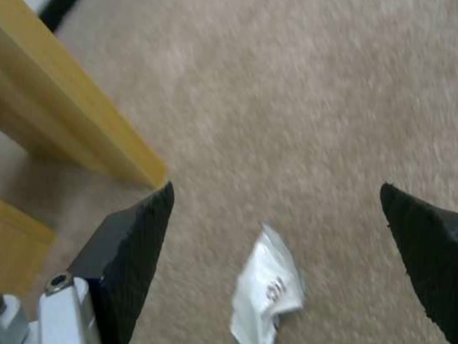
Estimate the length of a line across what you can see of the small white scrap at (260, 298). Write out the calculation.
True span ≈ 5.2 cm
Edge pixels: (236, 287), (288, 312)
Span in the image = √((288 - 236)² + (312 - 287)²) = 58 px
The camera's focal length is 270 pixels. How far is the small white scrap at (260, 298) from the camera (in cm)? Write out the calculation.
Depth = focal length × true span / span in the image = 270 × 5.2 / 58 = 24.2 cm
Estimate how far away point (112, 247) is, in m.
0.085
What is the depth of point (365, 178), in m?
0.255
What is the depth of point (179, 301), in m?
0.285
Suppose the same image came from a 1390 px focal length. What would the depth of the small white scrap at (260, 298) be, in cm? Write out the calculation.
Depth = focal length × true span / span in the image = 1390 × 5.2 / 58 = 124.6 cm
